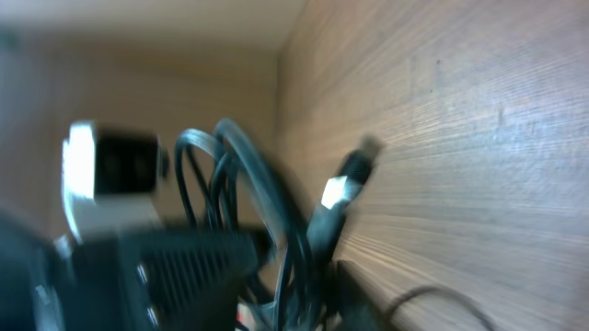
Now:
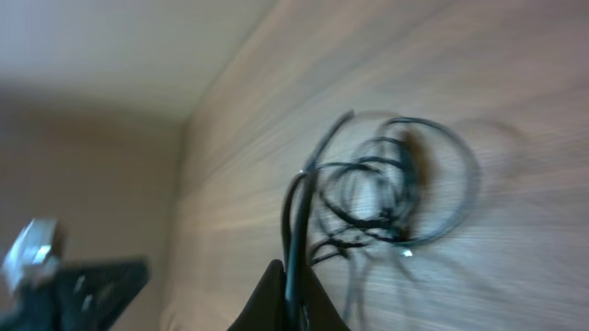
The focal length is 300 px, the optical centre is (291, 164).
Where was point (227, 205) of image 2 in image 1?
[347, 129]
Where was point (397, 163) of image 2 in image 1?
out of view
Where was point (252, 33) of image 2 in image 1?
out of view
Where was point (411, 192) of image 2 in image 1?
out of view
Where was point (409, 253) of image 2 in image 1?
out of view
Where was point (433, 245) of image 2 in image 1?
out of view
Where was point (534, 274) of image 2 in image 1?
out of view
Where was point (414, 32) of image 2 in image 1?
out of view
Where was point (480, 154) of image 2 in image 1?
out of view
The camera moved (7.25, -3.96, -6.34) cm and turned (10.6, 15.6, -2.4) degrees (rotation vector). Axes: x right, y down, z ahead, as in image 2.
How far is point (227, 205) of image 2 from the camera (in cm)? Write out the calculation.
In image 1: (347, 129)
Lens distortion: small
Without the rotation = (347, 129) rotated by (-10.6, -15.6, 2.4) degrees = (265, 186)
Parallax in x = 265 - 227 = 38 px
Pixels from centre = 265 - 291 = -26 px
Depth = (focal length * move right - pixels from centre * move ahead) / parallax = (300 * 7.25 - (-26) * (-6.34)) / 38 = (2175 - 164.84) / 38 = 2010.16 / 38 = 52.9 cm
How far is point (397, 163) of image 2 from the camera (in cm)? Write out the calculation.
In image 1: out of view, so can't triangulate
Depth by eye: about 24.4 cm
